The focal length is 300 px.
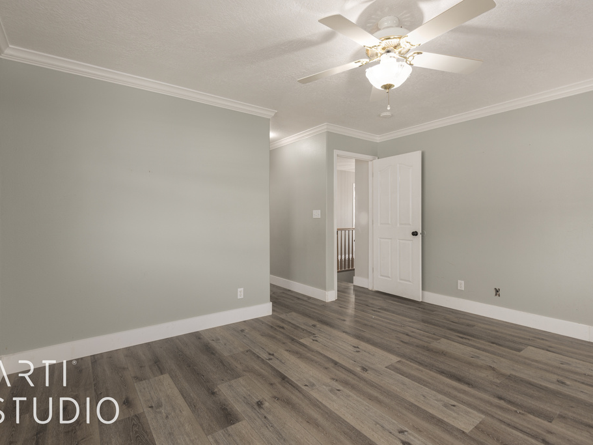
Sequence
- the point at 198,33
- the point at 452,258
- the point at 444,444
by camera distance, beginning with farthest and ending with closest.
the point at 452,258, the point at 198,33, the point at 444,444

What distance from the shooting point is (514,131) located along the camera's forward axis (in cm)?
348

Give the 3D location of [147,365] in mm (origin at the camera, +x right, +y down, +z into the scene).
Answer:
(-1243, 1188, 2464)

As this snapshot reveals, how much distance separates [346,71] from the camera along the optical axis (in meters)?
2.71

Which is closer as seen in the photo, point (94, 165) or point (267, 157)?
point (94, 165)

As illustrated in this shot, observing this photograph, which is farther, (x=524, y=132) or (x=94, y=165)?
(x=524, y=132)

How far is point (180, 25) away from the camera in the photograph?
2.07 meters

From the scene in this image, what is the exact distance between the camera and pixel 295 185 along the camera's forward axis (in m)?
4.95

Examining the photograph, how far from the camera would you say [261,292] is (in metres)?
3.72

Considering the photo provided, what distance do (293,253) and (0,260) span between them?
350cm

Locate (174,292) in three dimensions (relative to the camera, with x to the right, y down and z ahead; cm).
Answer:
(-127, 73, 307)

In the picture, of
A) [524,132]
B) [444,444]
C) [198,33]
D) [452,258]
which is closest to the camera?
[444,444]

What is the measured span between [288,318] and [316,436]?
196 centimetres

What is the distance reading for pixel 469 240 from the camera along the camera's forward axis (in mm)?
3888

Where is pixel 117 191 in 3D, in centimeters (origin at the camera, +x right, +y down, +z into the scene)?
(-169, -29, 278)

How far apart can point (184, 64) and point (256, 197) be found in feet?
5.25

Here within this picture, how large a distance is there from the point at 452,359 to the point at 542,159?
2412 mm

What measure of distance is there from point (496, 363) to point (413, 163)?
2733mm

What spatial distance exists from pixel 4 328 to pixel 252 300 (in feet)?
7.24

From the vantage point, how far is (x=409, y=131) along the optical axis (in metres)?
4.50

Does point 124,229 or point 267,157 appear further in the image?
point 267,157

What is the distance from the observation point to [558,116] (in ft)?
10.4

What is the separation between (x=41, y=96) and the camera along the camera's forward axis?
2.47 m
